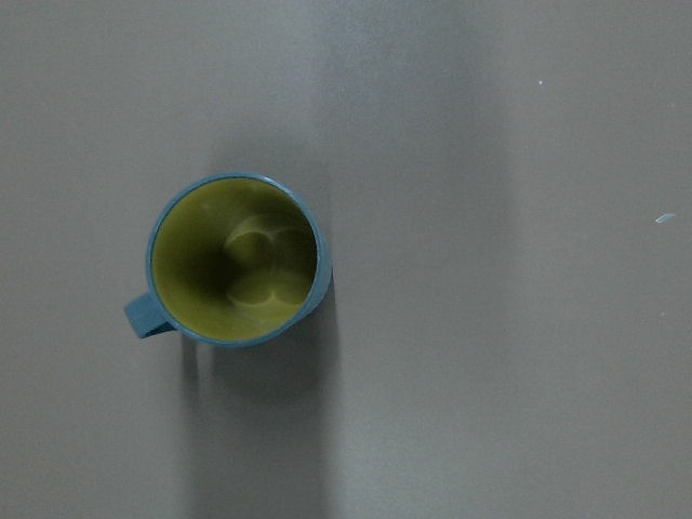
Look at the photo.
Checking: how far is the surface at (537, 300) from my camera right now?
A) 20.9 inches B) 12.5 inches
B
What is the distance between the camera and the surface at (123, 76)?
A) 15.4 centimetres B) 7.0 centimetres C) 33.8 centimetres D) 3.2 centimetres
C
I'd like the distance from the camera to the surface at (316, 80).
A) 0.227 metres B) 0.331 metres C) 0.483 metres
B
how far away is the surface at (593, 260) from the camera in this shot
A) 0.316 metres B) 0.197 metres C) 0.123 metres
A
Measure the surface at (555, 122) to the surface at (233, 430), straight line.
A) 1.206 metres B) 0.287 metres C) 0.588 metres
B
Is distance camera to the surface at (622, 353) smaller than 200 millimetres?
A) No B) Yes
A
